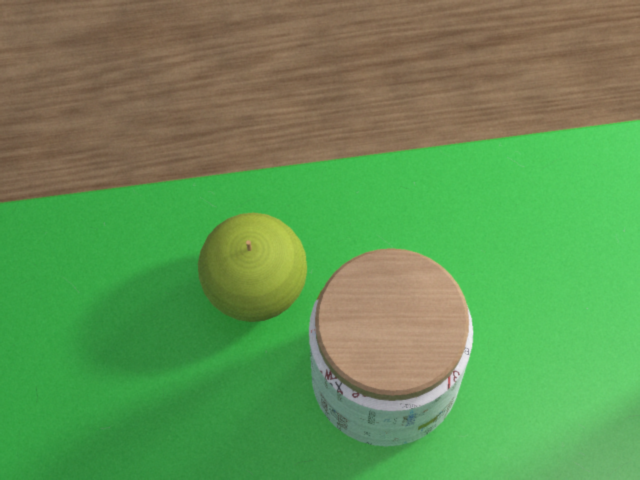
Q1. how far away is the jar near (389,346) from the camera in this shot
Use centimetres. Round it.
A1. 68

Q2. What is the true 3D distance from the surface at (239,84) to the jar near (389,346)? Use centimetres. Round it.
A2. 124

Q3. Camera-to-surface at (468,57) range? Use centimetres. Round it.
A3. 190

Q4. dist the surface at (353,328) to the surface at (32,309)? Use centimetres. Round it.
A4. 22

Q5. Now find how far the surface at (468,57) is from the surface at (261,291). Use centimetres. Round it.
A5. 120

Q6. please estimate depth for the surface at (239,84)
Use centimetres. Round it.
A6. 189

Q7. Identify whichever of the surface at (353,328) and the surface at (32,309) lies farther from the camera.
A7. surface at (32,309)

